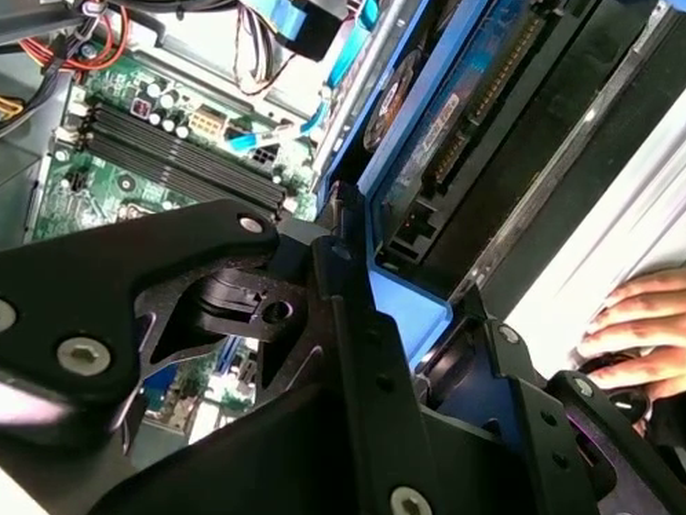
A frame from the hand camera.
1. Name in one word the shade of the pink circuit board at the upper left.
Green
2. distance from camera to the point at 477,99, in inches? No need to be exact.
Roughly 5 in from the viewpoint.
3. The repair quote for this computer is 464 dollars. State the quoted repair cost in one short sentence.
The repair quote is 464 dollars.
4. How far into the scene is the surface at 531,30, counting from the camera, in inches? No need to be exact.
I'd say 5 in.
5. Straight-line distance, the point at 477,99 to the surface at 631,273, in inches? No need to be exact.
That's roughly 14 in.
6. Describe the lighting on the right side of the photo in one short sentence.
It is bright, with a nearly washed-out white area near the right edge.
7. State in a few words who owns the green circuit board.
Can't tell from the photo.
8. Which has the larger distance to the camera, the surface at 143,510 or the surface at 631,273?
The surface at 631,273 is the more distant one.
